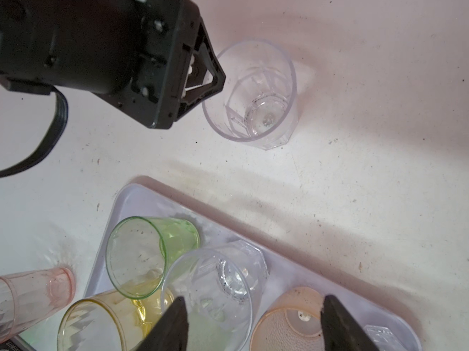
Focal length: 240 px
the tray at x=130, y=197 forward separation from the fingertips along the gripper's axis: 8.9 in
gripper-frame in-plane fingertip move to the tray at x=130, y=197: 6.9 in to the left, 3.6 in down
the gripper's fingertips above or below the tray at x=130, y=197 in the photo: below
